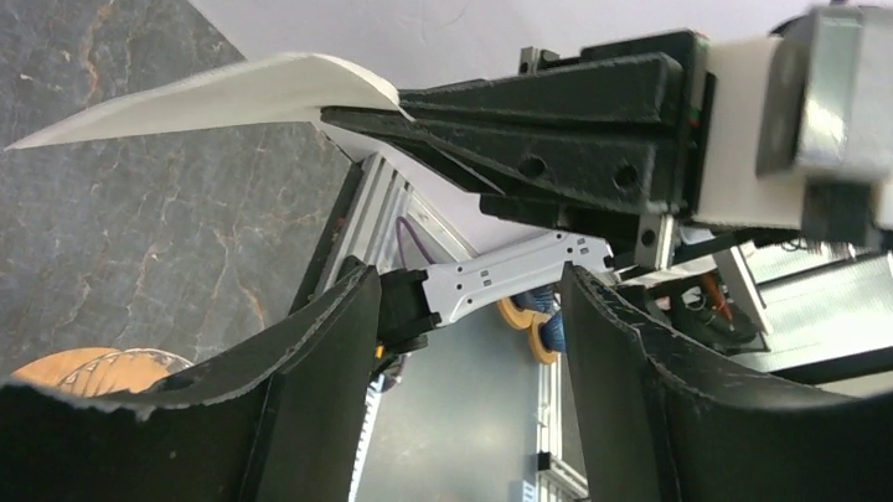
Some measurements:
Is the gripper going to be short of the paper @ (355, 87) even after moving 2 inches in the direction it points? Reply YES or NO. YES
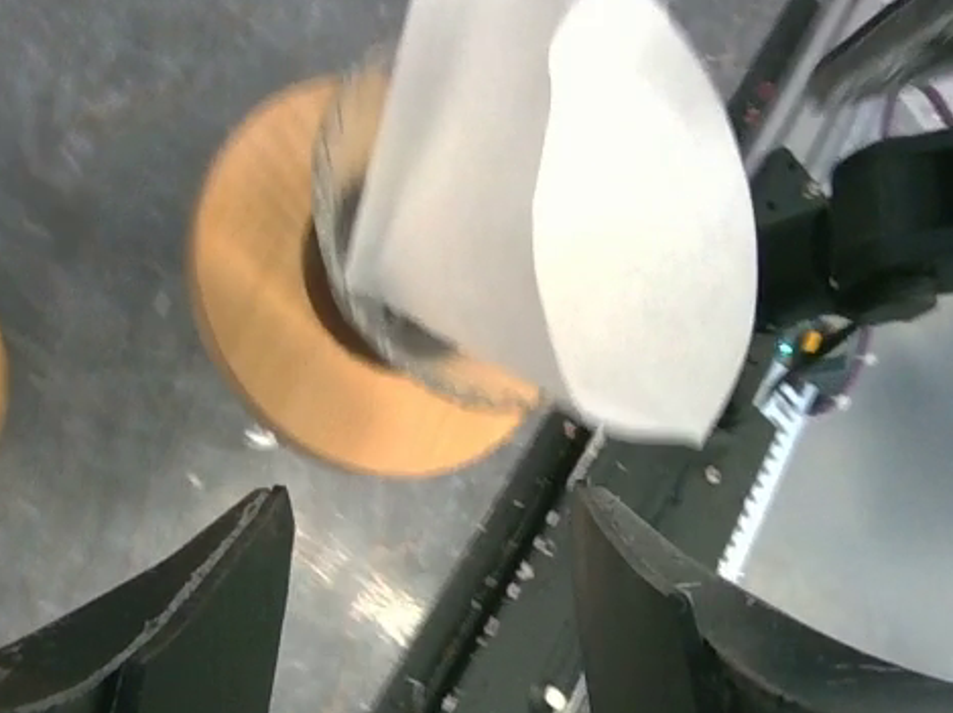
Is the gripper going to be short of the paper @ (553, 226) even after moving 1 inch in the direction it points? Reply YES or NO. YES
